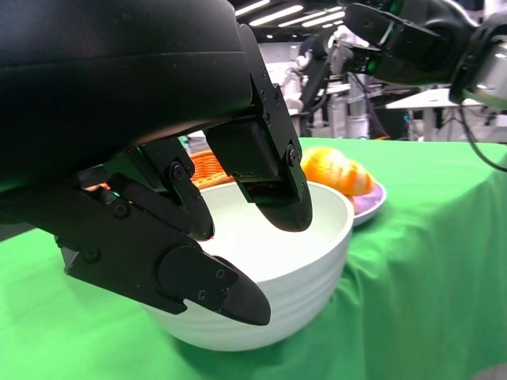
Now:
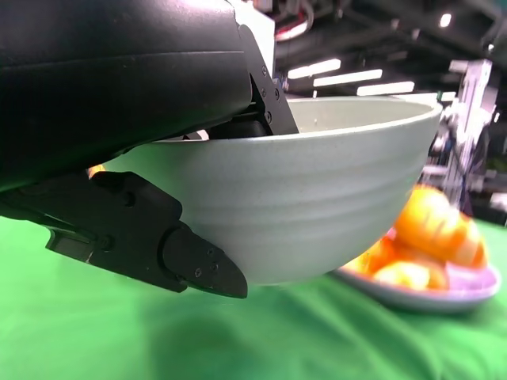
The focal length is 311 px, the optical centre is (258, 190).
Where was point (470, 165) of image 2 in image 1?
[366, 80]
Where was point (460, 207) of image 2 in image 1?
[367, 118]
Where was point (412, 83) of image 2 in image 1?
[300, 7]
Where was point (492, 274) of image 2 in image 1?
[380, 187]
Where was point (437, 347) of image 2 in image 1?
[353, 251]
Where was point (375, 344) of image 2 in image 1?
hidden
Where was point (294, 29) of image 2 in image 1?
out of view
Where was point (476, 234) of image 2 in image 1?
[362, 169]
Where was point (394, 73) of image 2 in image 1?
[281, 0]
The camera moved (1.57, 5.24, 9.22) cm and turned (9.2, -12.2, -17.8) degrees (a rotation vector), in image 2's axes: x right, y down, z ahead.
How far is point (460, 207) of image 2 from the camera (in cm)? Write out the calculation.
Match in image 1: (367, 118)
Lens distortion: small
With the camera's turn undone = (367, 118) rotated by (-9.2, 12.2, 17.8) degrees = (456, 214)
Shift in y = 214 - 207 = 7 px, too small to triangulate
Estimated depth ≈ 241.7 cm
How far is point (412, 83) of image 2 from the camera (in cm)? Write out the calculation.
Match in image 1: (300, 7)
Lens distortion: small
With the camera's turn undone = (300, 7) rotated by (-9.2, 12.2, 17.8) degrees = (411, 89)
Shift in y = 89 - 83 = 6 px, too small to triangulate
Estimated depth ≈ 499.3 cm
